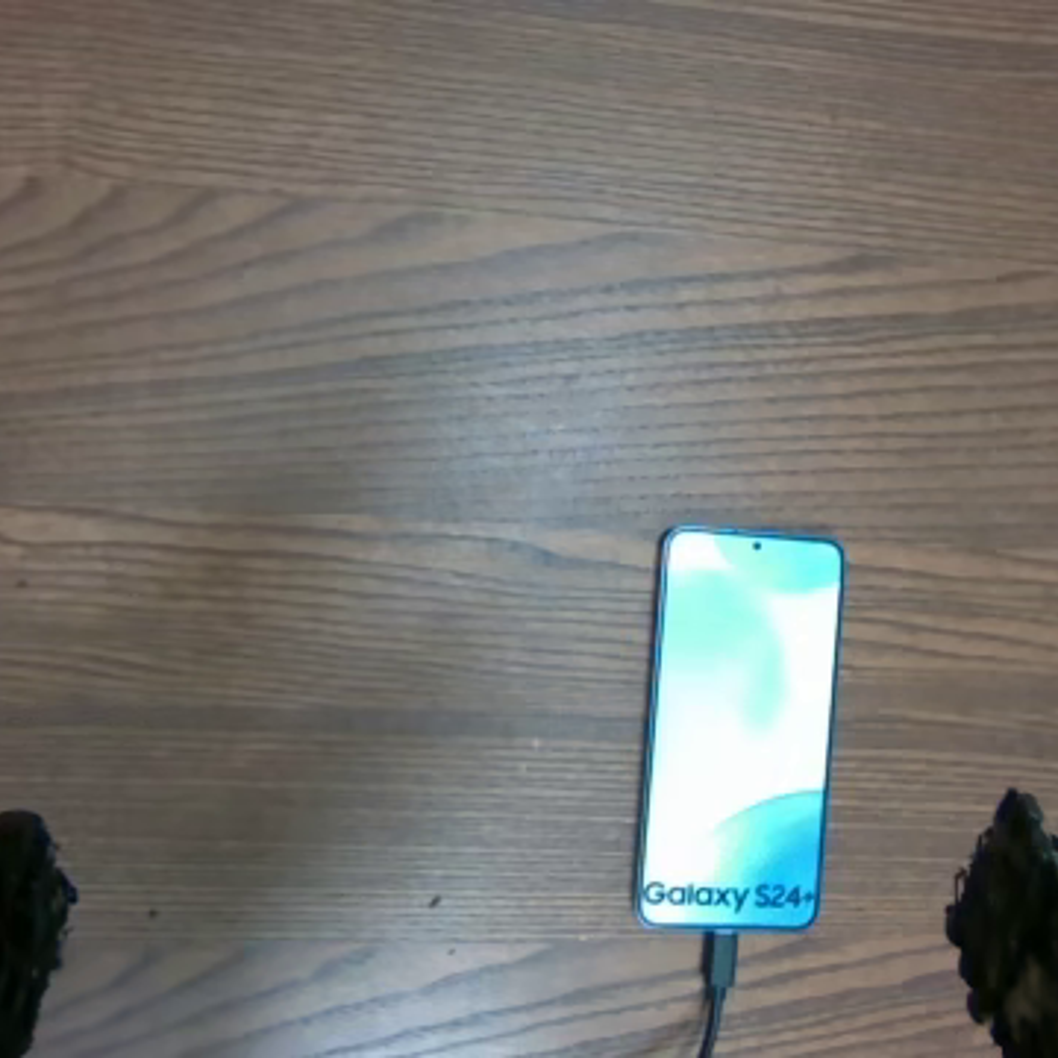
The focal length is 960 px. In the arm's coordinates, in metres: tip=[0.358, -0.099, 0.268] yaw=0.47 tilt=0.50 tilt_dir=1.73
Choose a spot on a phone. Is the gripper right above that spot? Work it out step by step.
Phone: pixel (750, 586)
Going straight down, the gripper lands at: (406, 633)
Error right in the picture ≈ 0.134 m
Error up in the picture ≈ 0.018 m
Picture right, in the arm's axes = (cos(yaw), sin(yaw)) = (cos(0.47), sin(0.47)) = (0.892, 0.453)
Picture up, in the arm's axes = (-sin(yaw), cos(yaw)) = (-0.453, 0.892)
Move = error right * picture right + error up * picture up = 0.134 * (0.892, 0.453) + 0.018 * (-0.453, 0.892) = (0.111, 0.077) m
Goal = tip + move = (0.358, -0.099) + (0.111, 0.077) = (0.469, -0.022) m
Length of the move = sqrt(0.111^2 + 0.077^2) = 0.135 m
Lined up (within 0.02 m)? 0.135 >= 0.02, so no
